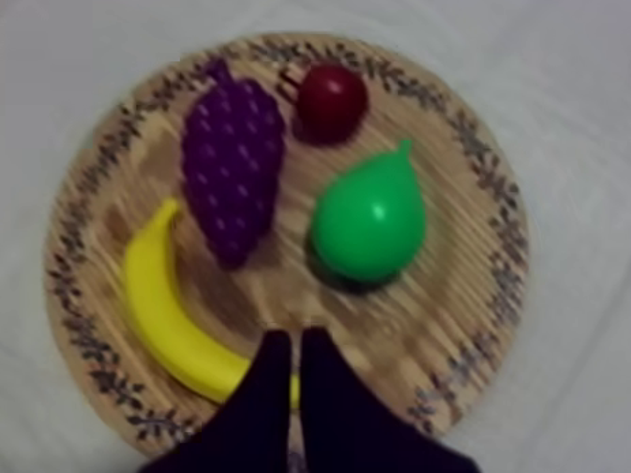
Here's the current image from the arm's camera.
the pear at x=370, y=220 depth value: 290 millimetres
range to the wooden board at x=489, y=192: 351 millimetres
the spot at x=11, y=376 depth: 320 millimetres
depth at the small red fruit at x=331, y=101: 336 millimetres
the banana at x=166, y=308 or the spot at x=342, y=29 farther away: The spot at x=342, y=29
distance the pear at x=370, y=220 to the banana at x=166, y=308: 127 millimetres
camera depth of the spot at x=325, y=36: 396 millimetres
